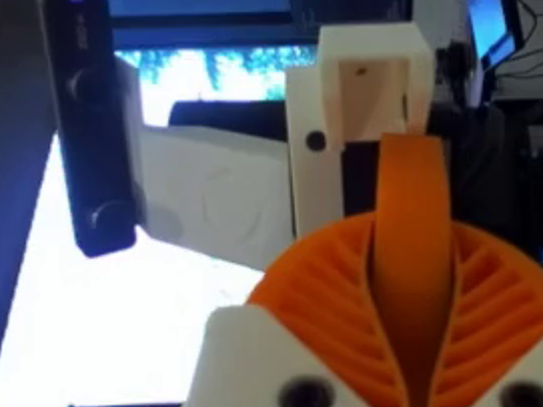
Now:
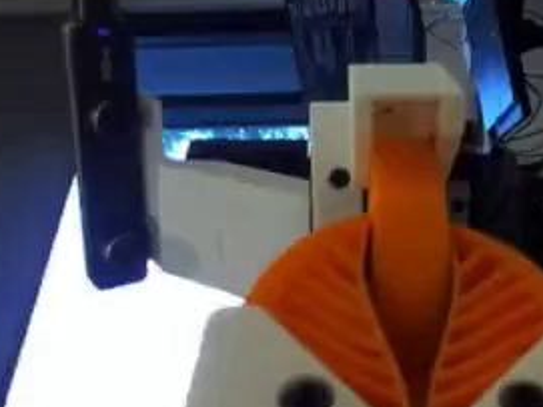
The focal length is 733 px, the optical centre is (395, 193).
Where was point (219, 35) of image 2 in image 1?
out of view
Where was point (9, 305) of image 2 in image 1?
[4, 229]
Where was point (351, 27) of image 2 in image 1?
out of view
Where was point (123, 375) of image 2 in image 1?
[121, 297]
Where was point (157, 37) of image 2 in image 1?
out of view
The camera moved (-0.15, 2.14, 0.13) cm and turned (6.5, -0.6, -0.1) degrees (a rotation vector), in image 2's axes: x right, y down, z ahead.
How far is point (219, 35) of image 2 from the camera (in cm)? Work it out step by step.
Same point in image 1: out of view, so can't triangulate
Depth ≈ 333.8 cm
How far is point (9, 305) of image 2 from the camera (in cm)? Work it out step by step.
Same point in image 1: (4, 229)
Lens distortion: small
With the camera's turn undone = (4, 229) rotated by (-6.5, 0.6, 0.1) degrees = (9, 312)
Parallax in y = 312 - 305 = 7 px, too small to triangulate
Depth ≈ 252.6 cm
